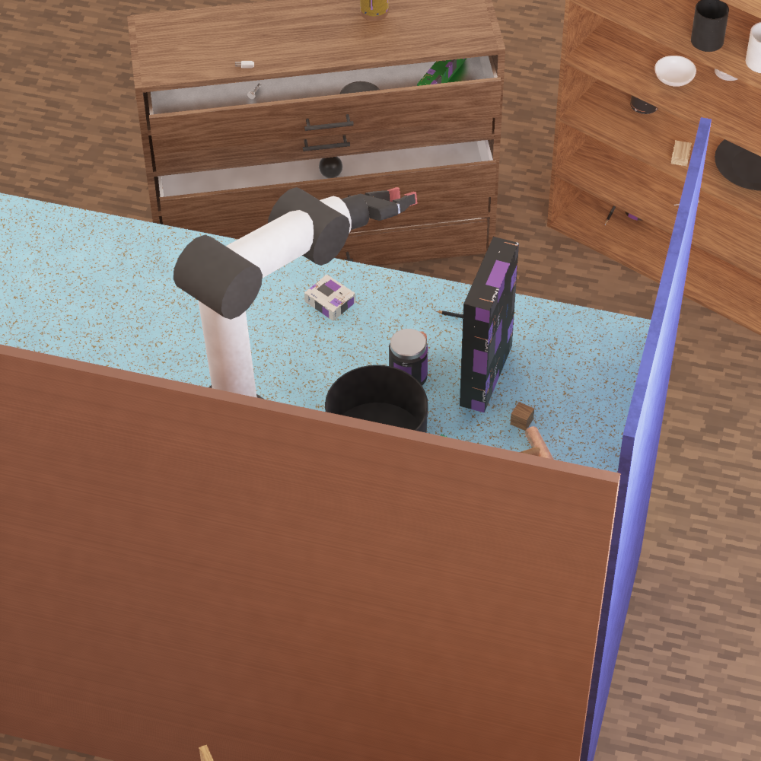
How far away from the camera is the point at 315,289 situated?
13.954ft

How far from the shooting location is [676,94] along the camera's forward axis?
500.0cm

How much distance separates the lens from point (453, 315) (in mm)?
4237

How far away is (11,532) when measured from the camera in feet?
12.80

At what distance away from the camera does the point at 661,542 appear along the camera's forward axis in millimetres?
4891

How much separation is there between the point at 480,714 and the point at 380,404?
0.64m

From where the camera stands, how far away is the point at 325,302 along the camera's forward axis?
423.0cm

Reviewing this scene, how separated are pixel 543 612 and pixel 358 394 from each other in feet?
2.20

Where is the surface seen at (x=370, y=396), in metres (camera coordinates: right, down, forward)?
(-0.021, 0.031, 4.078)

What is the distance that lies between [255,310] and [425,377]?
0.40 metres

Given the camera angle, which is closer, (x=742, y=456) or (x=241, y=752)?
(x=241, y=752)

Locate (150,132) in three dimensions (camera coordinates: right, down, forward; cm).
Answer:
(-56.0, -60.3, 497.2)

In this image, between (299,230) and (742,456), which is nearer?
(299,230)

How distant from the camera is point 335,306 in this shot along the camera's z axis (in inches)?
166.28

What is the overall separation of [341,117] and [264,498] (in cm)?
157.0

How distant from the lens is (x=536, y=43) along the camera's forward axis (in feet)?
19.76

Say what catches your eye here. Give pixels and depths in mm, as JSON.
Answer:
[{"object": "box", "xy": [488, 323], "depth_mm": 3871}]
